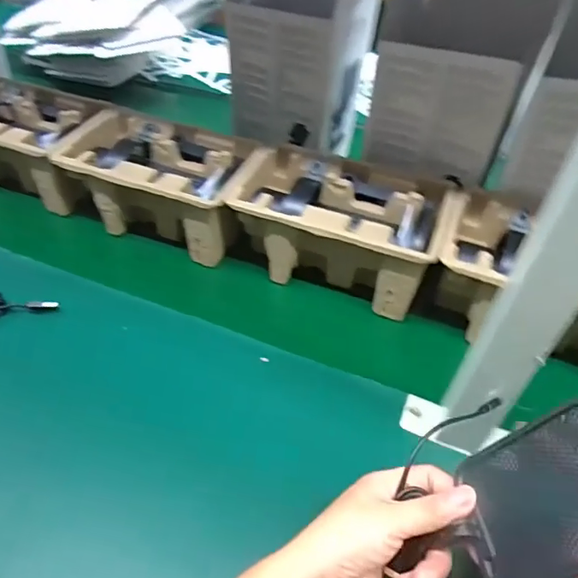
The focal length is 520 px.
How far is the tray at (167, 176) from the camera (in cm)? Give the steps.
Opposite edges: (54, 163), (231, 211)
Actual size: about 23.5 cm
Size in pixels = sqrt((231 - 54)^2 + (211 - 163)^2) = 183 px
Distance = focal length * actual size / size in pixels = 520 * 23.5 / 183 = 66.8 cm
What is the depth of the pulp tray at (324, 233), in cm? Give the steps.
Opposite edges: (224, 199), (437, 260)
Actual size: about 25.9 cm
Size in pixels = sqrt((437 - 224)^2 + (260 - 199)^2) = 222 px
Distance = focal length * actual size / size in pixels = 520 * 25.9 / 222 = 60.7 cm
